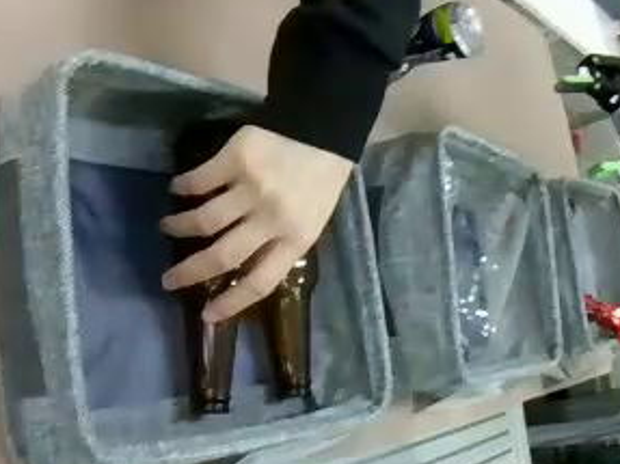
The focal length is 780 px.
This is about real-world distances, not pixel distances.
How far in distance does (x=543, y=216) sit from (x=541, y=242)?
0.029 meters

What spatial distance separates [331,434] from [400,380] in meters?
0.170

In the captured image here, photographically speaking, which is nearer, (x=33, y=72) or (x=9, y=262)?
(x=9, y=262)

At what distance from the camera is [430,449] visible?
0.994m

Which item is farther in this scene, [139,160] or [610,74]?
[610,74]

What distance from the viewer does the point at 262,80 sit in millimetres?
663

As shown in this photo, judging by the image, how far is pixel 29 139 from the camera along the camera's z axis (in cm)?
40.1

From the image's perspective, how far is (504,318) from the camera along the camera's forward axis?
0.866 m

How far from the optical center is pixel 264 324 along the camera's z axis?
0.560m

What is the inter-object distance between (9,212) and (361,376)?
0.296 m

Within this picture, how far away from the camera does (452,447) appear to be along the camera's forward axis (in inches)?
40.79

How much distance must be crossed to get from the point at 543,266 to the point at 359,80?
451 millimetres

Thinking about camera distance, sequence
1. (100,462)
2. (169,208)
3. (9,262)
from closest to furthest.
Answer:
(100,462) → (9,262) → (169,208)

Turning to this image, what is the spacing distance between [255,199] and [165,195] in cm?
8.1

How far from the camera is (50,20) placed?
49.8 cm

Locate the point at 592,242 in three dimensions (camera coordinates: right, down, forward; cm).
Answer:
(44.2, 0.9, 117.3)

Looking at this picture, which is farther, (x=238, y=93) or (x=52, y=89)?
(x=238, y=93)

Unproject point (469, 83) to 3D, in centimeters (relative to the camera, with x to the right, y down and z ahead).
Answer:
(21.1, -19.8, 101.0)

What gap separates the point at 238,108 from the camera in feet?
1.704

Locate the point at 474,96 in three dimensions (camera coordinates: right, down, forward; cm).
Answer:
(21.6, -18.1, 100.9)

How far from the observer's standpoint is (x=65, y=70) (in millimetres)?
391

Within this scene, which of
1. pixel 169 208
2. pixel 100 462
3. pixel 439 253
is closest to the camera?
pixel 100 462

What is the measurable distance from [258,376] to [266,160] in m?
0.164
